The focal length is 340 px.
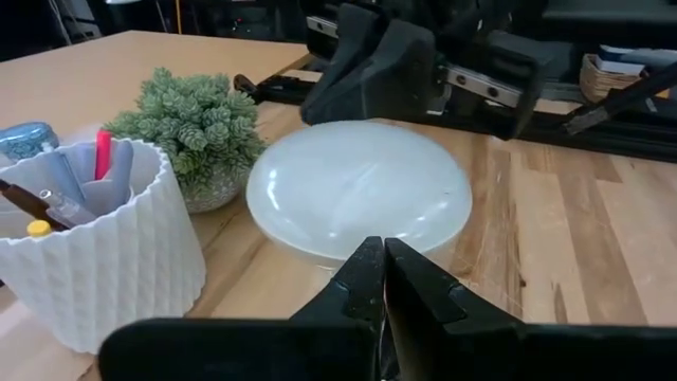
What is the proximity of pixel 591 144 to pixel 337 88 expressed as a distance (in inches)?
18.16

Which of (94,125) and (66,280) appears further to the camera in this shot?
(94,125)

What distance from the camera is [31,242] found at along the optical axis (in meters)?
0.179

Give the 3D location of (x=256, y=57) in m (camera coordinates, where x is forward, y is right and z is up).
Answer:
(0.872, -0.217, 0.348)

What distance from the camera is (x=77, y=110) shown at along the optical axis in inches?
24.12

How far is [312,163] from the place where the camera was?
0.507ft

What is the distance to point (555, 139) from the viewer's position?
0.497 meters

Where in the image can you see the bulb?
(360, 185)

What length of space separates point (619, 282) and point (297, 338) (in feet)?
1.234

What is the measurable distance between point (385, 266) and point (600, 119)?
1.730ft

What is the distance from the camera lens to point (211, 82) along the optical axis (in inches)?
13.26

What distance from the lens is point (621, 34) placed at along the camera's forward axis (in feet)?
2.322

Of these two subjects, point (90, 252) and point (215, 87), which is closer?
point (90, 252)

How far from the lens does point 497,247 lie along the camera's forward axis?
33.9 centimetres

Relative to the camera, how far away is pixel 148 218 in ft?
0.713

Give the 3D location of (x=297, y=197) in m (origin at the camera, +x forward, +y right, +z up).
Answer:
(0.139, -0.018, -0.001)

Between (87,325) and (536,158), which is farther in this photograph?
(536,158)

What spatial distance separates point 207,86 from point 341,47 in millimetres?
177
